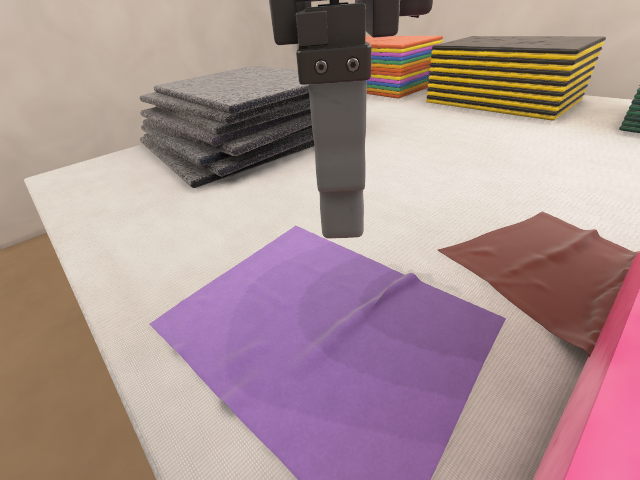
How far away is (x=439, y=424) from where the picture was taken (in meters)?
0.372

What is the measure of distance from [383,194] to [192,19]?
2.403 m

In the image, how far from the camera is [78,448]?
3.578 feet

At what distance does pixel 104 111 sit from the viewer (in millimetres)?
2208

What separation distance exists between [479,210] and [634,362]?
0.582 metres

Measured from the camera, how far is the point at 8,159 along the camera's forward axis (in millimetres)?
1974

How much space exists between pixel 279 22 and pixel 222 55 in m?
2.949

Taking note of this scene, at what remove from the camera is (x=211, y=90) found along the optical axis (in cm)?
103.8

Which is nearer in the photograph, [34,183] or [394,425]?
[394,425]

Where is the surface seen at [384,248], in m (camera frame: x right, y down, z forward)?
(0.128, 0.017, 0.641)

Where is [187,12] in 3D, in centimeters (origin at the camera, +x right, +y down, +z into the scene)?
(-94.9, -163.0, 231.5)

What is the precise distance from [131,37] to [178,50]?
31.0 cm

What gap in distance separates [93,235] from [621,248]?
109.5cm

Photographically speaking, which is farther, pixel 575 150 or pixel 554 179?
pixel 575 150

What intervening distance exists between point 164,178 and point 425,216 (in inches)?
30.60

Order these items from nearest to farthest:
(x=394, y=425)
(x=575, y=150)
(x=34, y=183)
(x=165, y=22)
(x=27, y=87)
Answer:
(x=394, y=425)
(x=575, y=150)
(x=34, y=183)
(x=27, y=87)
(x=165, y=22)

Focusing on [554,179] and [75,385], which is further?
[75,385]

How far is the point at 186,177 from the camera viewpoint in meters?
0.934

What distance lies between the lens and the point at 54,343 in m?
1.459

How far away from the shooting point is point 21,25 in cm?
179.8

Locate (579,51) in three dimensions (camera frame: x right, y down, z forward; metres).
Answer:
(0.826, -0.600, 1.029)

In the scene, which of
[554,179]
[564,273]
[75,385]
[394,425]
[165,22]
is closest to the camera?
[394,425]

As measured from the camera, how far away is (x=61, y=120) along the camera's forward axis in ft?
6.800
